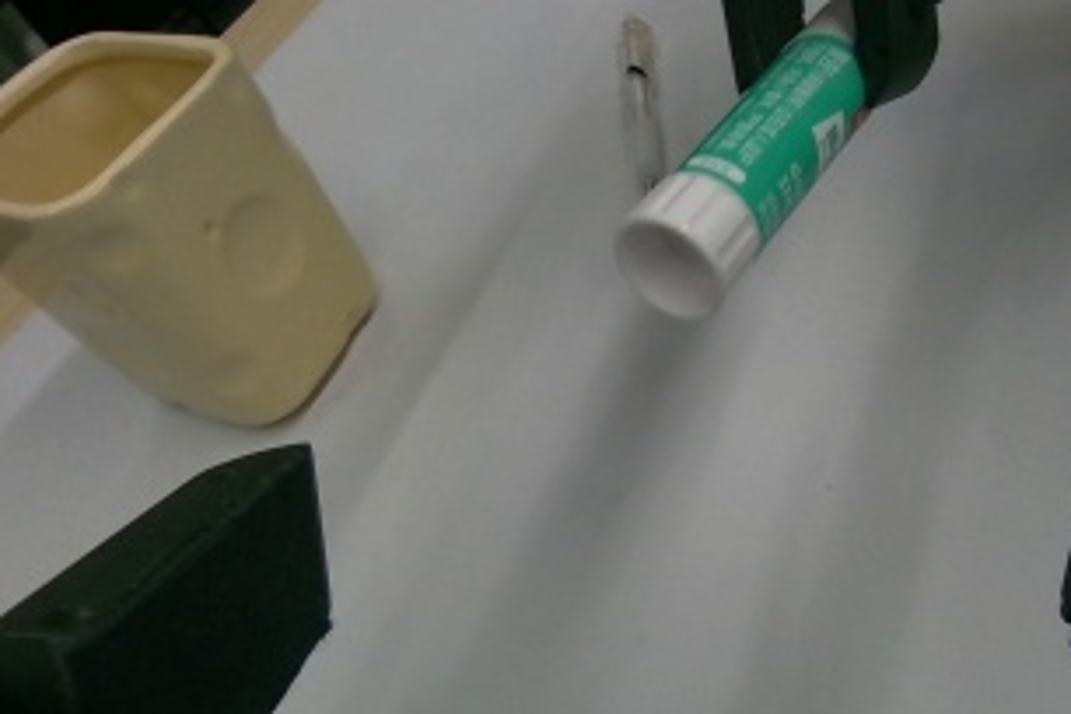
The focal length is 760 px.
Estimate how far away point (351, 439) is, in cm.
27.7
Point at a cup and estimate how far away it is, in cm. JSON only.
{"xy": [117, 183], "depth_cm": 20.0}
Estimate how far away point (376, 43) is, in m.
0.435
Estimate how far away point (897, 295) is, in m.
0.268
